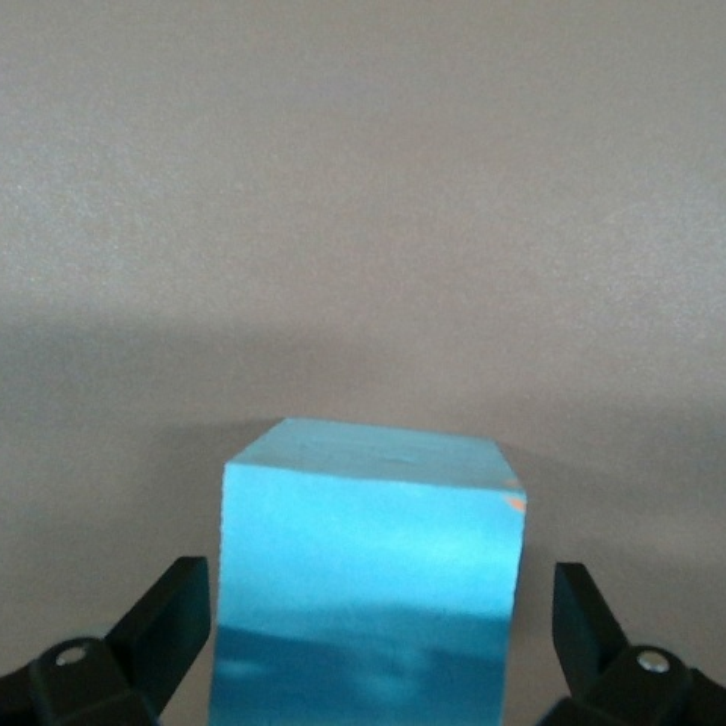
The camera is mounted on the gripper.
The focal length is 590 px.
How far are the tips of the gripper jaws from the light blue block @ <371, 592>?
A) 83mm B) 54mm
B) 54mm
